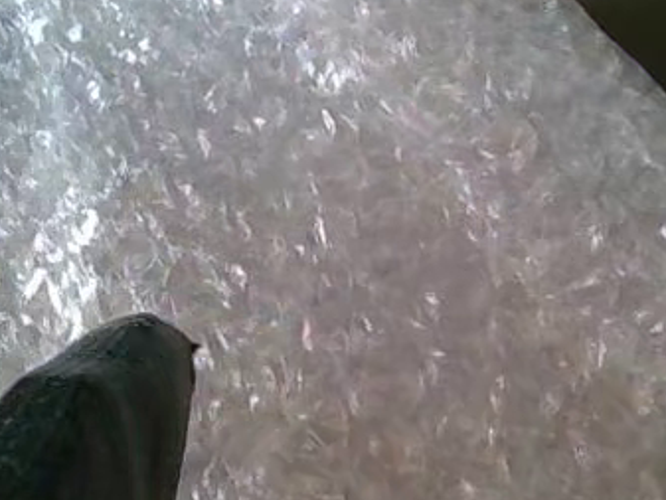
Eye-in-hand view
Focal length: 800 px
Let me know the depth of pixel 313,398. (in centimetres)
The camera is 11.9 centimetres from pixel 313,398.
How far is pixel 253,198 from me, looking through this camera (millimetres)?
147 millimetres or so.
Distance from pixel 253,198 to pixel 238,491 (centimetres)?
It's about 5.6 centimetres.
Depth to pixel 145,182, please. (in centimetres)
Estimated at 15.0 centimetres.
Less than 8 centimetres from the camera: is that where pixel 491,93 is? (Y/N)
N
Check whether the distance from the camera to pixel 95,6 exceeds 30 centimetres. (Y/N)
N
